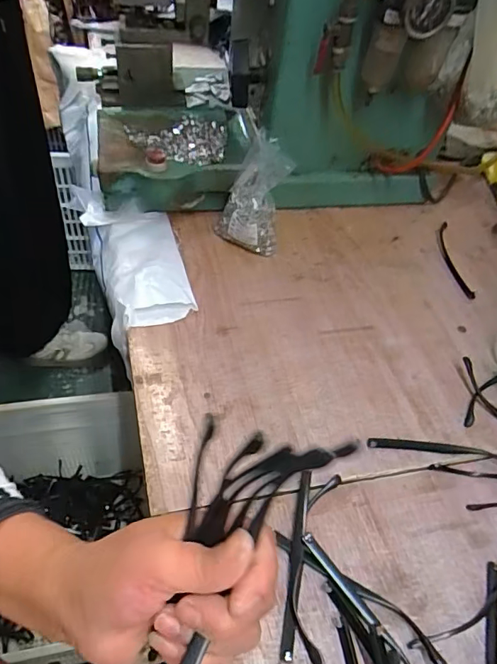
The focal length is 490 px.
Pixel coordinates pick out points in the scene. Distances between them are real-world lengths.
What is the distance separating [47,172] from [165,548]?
95.1cm

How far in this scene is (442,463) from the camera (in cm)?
42.2

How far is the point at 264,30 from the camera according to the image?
58.6cm

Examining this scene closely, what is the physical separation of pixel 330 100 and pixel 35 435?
2.560ft

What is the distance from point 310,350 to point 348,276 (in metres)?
0.129

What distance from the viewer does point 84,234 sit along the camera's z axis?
1.540 metres

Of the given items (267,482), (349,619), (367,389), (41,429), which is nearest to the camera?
(267,482)

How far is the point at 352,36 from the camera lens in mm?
502

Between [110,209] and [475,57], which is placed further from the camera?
[110,209]

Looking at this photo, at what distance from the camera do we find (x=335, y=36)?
1.643 feet

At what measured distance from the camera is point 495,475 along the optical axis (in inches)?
16.46

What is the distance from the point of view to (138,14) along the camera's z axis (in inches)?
25.30

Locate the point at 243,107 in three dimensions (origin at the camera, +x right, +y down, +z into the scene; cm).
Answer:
(-1.0, -28.1, 65.4)

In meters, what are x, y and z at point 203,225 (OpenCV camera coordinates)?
(-0.059, -0.130, 0.628)

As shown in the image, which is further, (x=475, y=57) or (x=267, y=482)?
(x=475, y=57)

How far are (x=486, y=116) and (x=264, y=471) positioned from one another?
0.511 metres

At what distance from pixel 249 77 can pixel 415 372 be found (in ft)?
1.340

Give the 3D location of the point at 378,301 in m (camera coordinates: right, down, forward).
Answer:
(0.141, -0.031, 0.557)

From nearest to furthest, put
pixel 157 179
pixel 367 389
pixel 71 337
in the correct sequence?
pixel 367 389, pixel 157 179, pixel 71 337

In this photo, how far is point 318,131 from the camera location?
1.953 feet

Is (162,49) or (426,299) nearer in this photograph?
(426,299)

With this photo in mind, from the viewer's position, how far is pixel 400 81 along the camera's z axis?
0.545 metres

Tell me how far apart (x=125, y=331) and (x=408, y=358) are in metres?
0.285
